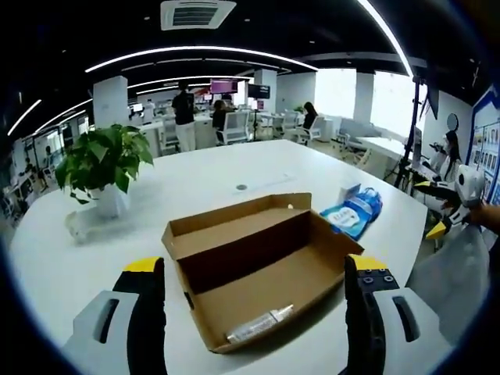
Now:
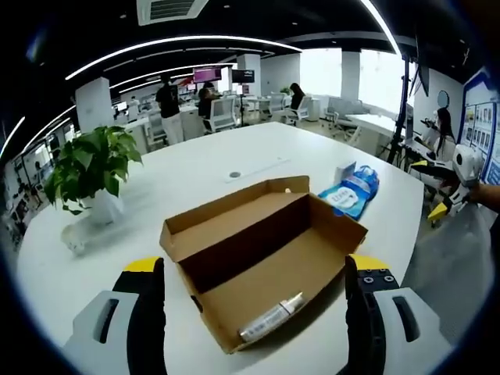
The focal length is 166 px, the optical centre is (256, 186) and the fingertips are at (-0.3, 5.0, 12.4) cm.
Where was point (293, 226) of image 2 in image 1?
[292, 241]
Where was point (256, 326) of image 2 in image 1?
[244, 331]
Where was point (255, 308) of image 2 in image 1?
[245, 314]
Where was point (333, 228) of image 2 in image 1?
[332, 245]
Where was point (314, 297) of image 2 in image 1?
[304, 310]
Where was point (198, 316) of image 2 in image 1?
[189, 313]
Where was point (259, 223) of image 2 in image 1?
[259, 233]
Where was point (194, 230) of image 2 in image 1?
[196, 234]
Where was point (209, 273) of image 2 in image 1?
[206, 275]
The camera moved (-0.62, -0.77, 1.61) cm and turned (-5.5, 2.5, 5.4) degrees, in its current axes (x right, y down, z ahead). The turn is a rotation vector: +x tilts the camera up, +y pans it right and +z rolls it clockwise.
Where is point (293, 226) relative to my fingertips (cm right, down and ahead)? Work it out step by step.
Match in image 1: (292, 241)
Lens distortion: small
With the camera's turn undone = (292, 241) rotated by (5.5, -2.5, -5.4) degrees = (288, 220)
Disparity in y = 220 − 226 = -6 px, too small to triangulate
Depth ≈ 34.6 cm
Right of the camera ≈ 8.1 cm
Down from the camera ≈ 8.9 cm
From the fingertips = (right, down, depth) − fingertips = (8.1, 8.9, 34.6) − (-0.3, 5.0, 12.4) = (8.4, 3.9, 22.2) cm
Would the fingertips close on that exact spot? no
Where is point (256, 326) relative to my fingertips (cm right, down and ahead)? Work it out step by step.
Match in image 1: (244, 331)
Lens distortion: too large to triangulate
Depth ≈ 17.4 cm
Right of the camera ≈ 0.1 cm
Down from the camera ≈ 20.1 cm
From the fingertips = (right, down, depth) − fingertips = (0.1, 20.1, 17.4) − (-0.3, 5.0, 12.4) = (0.4, 15.1, 5.0) cm
Would the fingertips close on that exact spot? no
